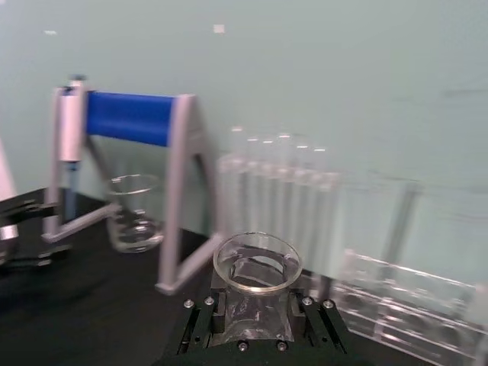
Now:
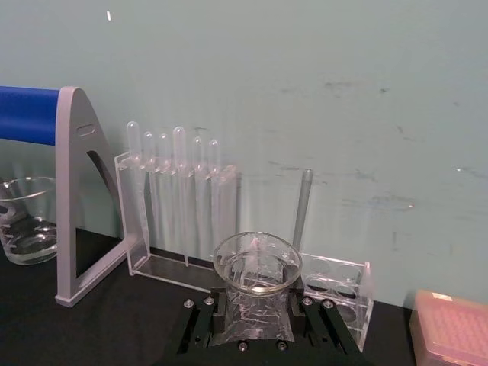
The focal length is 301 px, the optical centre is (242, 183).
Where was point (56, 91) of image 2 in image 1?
[170, 98]
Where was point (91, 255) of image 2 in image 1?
[183, 249]
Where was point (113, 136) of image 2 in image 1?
[211, 139]
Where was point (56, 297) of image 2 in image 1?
[156, 285]
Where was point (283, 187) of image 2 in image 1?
[383, 196]
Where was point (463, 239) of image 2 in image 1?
out of view
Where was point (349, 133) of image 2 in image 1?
[467, 143]
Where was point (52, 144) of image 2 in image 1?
[164, 145]
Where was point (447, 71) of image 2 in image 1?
out of view
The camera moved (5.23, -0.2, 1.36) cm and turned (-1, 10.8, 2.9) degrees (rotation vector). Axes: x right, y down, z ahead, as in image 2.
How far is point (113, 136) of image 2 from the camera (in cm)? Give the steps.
Same point in image 1: (211, 139)
Lens distortion: small
Without the rotation = (211, 139) rotated by (1, -10.8, -2.9) degrees = (149, 135)
Parallax in x = 149 - 113 = 36 px
Pixels from centre = 149 - 242 = -93 px
Depth = (focal length * move right - pixels from centre * move ahead) / parallax = (301 * 5.23 - (-93) * 1.36) / 36 = (1574.23 - (-126.48)) / 36 = 1700.71 / 36 = 47.2 cm
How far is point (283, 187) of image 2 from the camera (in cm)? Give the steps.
Same point in image 1: (383, 196)
Lens distortion: small
Without the rotation = (383, 196) rotated by (1, -10.8, -2.9) degrees = (319, 185)
Parallax in x = 319 - 283 = 36 px
Pixels from centre = 319 - 242 = 77 px
Depth = (focal length * move right - pixels from centre * move ahead) / parallax = (301 * 5.23 - 77 * 1.36) / 36 = (1574.23 - 104.72) / 36 = 1469.51 / 36 = 40.8 cm
